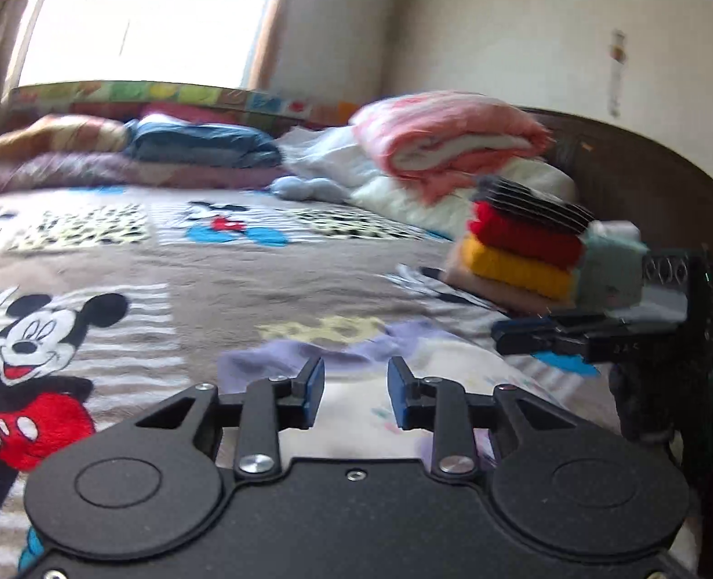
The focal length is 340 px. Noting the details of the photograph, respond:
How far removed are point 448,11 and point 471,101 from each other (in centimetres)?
103.4

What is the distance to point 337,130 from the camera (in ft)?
4.522

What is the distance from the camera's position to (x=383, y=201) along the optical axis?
1.012 metres

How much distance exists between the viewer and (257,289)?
38.3 cm

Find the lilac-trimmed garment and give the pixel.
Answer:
(355, 430)

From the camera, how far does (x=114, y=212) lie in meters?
0.563

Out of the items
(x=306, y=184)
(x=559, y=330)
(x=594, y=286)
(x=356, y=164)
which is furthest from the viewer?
(x=356, y=164)

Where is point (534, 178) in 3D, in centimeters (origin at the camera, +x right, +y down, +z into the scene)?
(52.1, -32.6, 86.2)

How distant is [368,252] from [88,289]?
1.493 ft

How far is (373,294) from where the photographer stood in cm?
44.0

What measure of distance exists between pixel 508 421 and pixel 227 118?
1.650m

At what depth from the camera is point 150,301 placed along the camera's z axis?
302 mm

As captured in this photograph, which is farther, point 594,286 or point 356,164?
point 356,164

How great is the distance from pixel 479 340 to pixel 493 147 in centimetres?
76.5

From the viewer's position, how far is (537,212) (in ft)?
1.491

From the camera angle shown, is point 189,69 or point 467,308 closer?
point 467,308

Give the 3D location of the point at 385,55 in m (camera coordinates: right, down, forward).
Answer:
(0.178, -1.434, 1.714)

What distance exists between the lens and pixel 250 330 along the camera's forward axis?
30.3 centimetres
